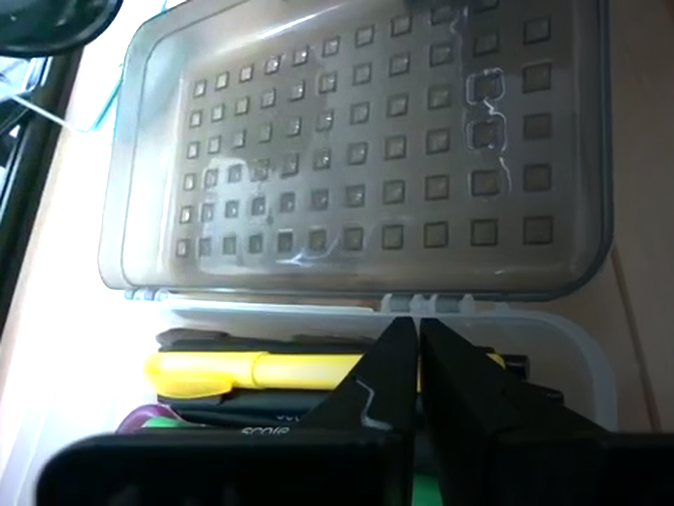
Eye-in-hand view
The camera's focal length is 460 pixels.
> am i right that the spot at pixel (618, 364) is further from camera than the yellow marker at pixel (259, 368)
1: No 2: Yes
1: No
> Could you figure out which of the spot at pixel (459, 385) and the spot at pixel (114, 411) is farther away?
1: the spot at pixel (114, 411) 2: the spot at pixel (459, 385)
1: the spot at pixel (114, 411)
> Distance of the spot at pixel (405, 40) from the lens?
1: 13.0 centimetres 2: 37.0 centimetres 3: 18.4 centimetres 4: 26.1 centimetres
3: 18.4 centimetres
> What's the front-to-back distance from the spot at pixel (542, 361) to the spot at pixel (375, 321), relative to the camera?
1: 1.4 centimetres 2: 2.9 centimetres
2: 2.9 centimetres
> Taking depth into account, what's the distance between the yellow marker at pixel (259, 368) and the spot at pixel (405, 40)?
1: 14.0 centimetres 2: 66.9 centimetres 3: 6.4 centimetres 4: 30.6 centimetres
1: 14.0 centimetres
